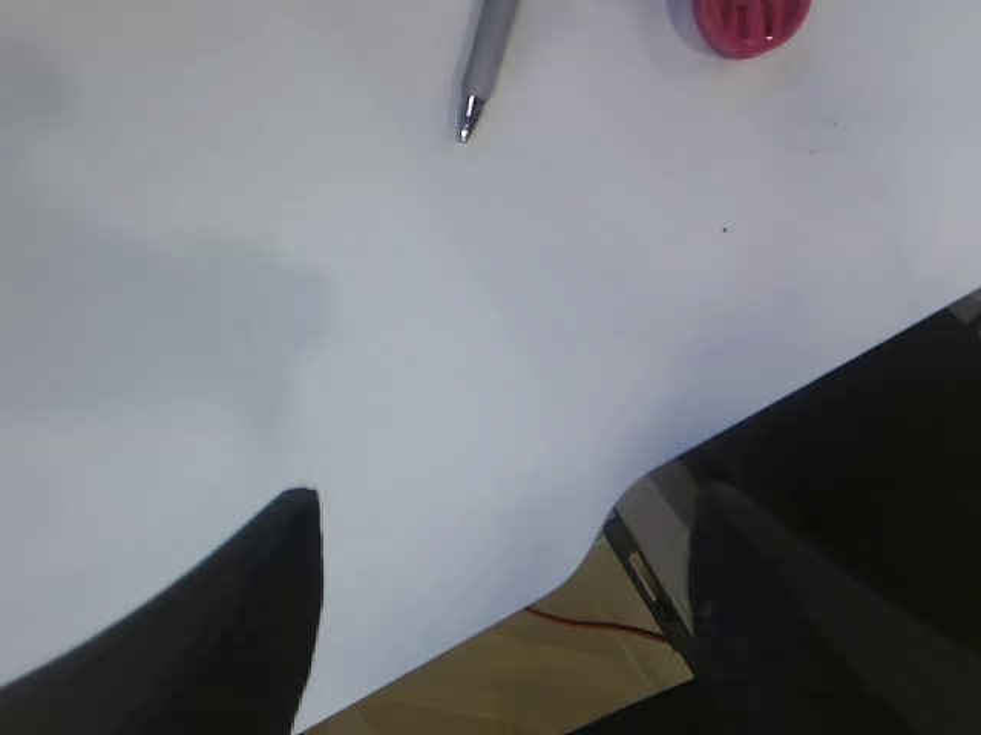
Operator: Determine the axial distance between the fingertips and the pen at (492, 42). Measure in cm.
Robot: roughly 18.0 centimeters
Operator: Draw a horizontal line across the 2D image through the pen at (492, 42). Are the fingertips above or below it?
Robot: below
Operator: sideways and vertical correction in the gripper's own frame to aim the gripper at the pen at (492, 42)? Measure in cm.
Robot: 0.3 centimeters left / 7.6 centimeters up
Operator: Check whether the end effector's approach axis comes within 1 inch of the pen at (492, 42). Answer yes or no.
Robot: no
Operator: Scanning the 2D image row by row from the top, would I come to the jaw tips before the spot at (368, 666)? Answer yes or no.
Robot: yes
